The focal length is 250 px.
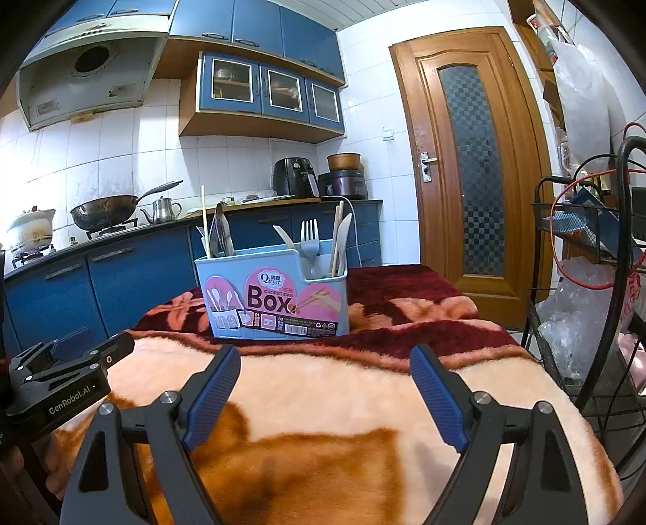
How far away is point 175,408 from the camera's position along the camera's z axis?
6.2 centimetres

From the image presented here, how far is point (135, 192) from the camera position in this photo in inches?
36.70

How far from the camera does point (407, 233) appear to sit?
5.050 ft

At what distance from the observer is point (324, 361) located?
23.5 centimetres

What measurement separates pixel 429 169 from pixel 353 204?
1.656ft

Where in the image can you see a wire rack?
(597, 290)

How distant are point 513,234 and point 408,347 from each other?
4.256 feet

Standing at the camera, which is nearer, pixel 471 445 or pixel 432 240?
pixel 471 445

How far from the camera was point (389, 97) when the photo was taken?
4.216 feet

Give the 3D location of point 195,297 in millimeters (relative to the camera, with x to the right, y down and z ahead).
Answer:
(-278, 38, 484)

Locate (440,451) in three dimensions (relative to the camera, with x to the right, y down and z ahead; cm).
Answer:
(7.2, 10.5, 11.3)

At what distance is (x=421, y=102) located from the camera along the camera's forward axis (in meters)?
1.10

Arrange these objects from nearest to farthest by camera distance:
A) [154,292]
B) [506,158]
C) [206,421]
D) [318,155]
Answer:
[206,421], [154,292], [506,158], [318,155]

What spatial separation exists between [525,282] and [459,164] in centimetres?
76.4

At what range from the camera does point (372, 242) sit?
62.76 inches

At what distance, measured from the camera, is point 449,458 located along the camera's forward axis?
0.10 metres

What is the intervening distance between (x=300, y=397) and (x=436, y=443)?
11.3cm

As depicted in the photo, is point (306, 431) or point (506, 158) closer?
point (306, 431)
